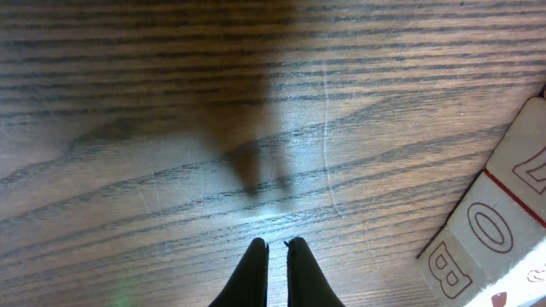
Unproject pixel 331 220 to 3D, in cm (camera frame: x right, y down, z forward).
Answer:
(2.3, 2.7, 11.1)

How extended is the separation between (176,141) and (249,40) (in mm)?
36

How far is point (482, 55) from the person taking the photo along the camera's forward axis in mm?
74

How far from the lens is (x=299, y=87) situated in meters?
0.07

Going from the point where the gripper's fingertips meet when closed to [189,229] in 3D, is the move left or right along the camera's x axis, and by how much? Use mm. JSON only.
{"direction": "left", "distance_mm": 31}

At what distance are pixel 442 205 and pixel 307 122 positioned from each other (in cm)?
7.4

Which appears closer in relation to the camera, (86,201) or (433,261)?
(86,201)

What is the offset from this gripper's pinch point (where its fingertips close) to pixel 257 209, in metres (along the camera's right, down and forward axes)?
(-0.005, -0.013, 0.006)

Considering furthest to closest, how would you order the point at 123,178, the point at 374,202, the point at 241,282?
the point at 374,202 > the point at 123,178 > the point at 241,282

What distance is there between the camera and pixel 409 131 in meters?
0.09

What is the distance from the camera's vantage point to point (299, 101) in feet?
0.25

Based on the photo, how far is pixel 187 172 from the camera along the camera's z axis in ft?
0.29

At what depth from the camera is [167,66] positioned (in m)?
0.07

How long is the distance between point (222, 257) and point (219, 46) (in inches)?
3.48

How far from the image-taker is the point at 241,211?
0.333ft

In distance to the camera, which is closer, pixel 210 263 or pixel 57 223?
pixel 57 223

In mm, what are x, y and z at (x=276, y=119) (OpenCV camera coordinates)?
(1, -10, 80)

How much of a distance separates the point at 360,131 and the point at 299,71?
0.093 feet

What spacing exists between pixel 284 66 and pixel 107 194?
0.229 feet

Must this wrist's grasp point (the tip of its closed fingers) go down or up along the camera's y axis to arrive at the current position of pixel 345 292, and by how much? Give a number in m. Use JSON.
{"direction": "down", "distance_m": 0.043}

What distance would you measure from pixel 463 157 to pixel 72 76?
121 millimetres

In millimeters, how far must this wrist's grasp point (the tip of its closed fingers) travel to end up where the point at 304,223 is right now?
21

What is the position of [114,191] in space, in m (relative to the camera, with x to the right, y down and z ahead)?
(-0.052, 0.012, 0.090)

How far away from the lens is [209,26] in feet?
0.20

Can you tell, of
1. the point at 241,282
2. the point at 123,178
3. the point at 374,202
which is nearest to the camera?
the point at 241,282

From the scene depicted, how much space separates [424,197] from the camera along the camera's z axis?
0.355 feet

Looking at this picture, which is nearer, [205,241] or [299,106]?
[299,106]
